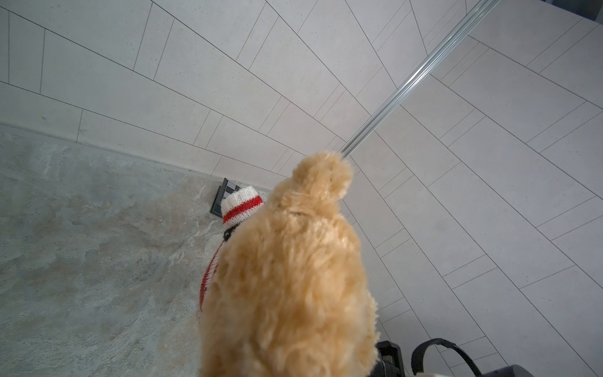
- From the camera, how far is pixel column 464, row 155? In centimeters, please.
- ~65.5cm.
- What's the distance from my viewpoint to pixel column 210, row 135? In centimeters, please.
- ~62.9cm.
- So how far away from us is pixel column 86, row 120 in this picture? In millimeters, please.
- ~473mm.
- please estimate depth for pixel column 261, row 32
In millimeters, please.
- ~490mm.
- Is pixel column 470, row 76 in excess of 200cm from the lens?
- Nope.
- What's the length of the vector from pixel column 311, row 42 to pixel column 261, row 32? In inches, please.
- ~5.4in.
